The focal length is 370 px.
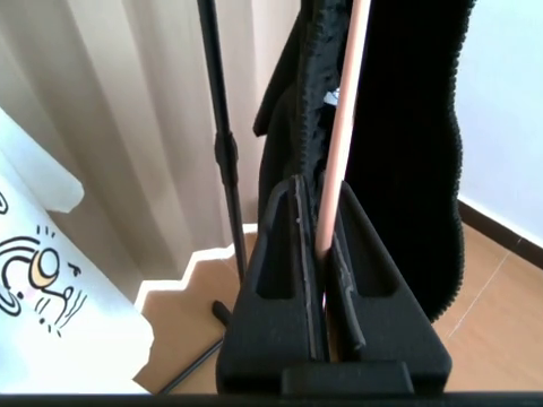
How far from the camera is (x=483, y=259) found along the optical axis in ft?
4.474

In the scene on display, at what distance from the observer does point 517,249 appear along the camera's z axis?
1.325m

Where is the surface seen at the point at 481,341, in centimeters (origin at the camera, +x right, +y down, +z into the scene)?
(68.7, 45.4, 115.5)

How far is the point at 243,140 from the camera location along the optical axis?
1.084m

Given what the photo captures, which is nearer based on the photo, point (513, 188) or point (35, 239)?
point (35, 239)

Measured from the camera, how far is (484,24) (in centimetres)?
100.0

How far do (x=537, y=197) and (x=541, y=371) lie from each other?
548 mm

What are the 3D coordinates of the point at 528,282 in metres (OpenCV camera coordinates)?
(0.940, 0.287, 1.281)

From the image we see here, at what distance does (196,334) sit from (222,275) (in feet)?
0.787

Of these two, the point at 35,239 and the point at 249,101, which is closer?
the point at 35,239

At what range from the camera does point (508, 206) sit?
49.30 inches

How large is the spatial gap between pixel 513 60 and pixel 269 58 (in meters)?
0.689

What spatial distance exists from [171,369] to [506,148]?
4.220 ft

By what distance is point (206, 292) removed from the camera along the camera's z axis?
4.386 ft

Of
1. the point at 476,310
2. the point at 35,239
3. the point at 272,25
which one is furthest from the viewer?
the point at 476,310

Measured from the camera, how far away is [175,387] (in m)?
1.095

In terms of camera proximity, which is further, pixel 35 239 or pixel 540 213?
pixel 540 213

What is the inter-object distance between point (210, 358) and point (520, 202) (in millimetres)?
1164

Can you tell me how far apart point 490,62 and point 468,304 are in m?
0.800

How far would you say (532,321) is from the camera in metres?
1.183

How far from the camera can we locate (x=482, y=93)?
3.642ft

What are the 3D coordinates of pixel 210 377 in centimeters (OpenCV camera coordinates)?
(-18.3, 52.9, 110.6)

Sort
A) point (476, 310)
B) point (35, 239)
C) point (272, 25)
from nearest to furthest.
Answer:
1. point (35, 239)
2. point (272, 25)
3. point (476, 310)
